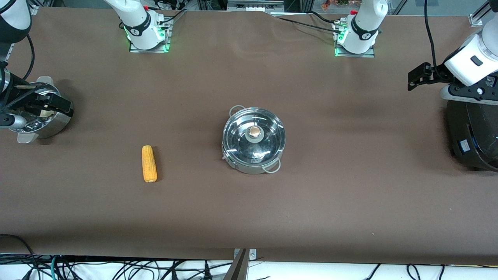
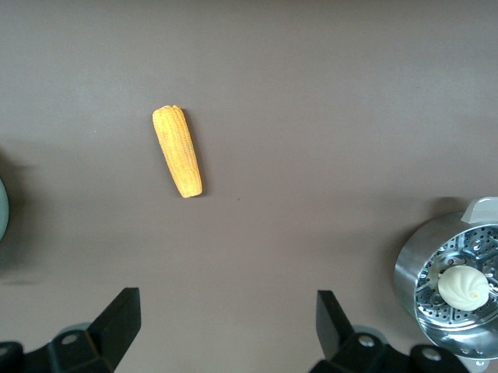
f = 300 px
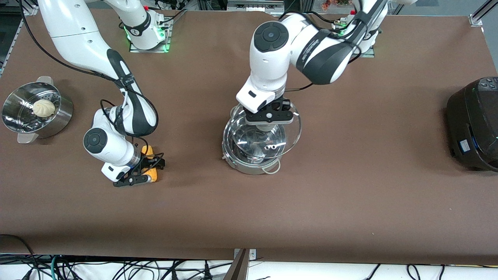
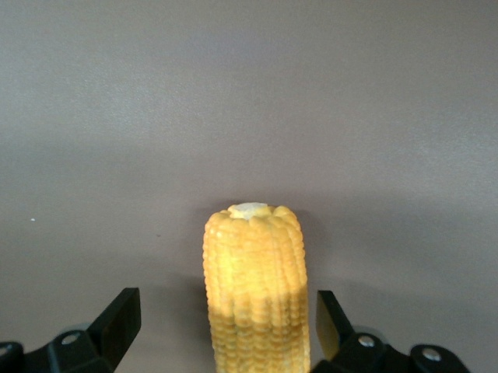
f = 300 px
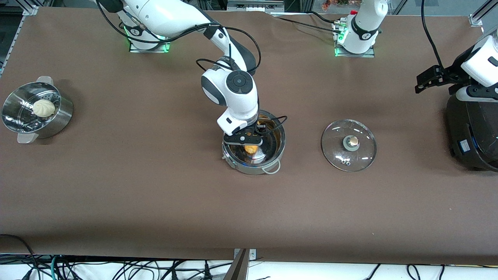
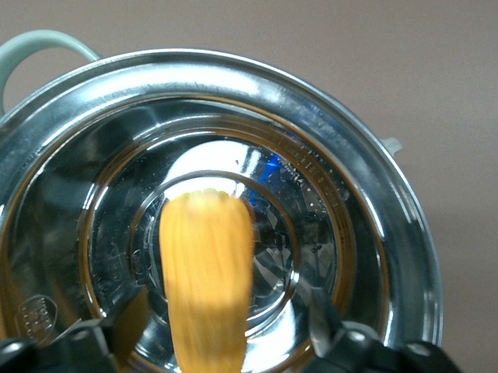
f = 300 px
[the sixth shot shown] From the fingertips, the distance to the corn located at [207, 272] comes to 1.8 centimetres.
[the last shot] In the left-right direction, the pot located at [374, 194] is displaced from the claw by 6.7 centimetres right.
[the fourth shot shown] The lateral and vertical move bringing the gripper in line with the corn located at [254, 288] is 1.2 centimetres right and 1.8 centimetres up.
